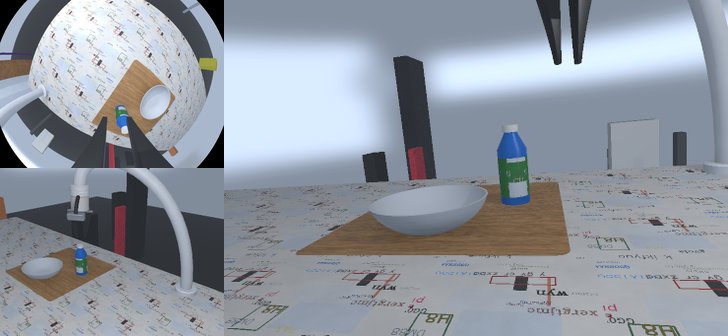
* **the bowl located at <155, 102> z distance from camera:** 35.5 cm
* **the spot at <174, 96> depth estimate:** 35.9 cm
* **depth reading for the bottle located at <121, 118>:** 25.2 cm
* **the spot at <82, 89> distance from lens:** 33.4 cm
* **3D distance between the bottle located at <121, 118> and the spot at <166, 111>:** 36.1 cm
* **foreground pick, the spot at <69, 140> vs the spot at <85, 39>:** The spot at <85, 39>
